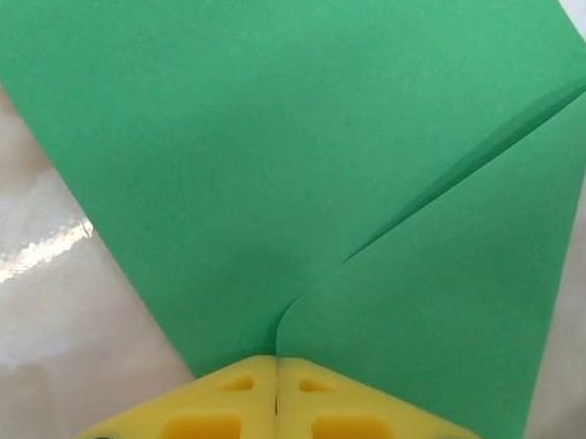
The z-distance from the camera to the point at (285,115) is 4 inches.
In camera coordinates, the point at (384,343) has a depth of 4 inches.
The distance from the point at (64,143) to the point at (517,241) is 3 inches.
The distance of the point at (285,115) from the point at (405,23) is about 1 inch.
